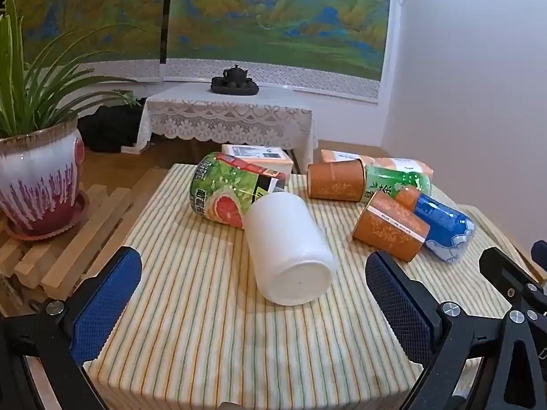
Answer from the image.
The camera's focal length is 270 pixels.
[request] If x increases rightward in the image, is the image x of the white cup minus the image x of the potted plant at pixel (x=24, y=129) positive or negative?
[reply] positive
[request] Does a push to the left in the image carry the white cup toward or away from the potted plant?
[reply] toward
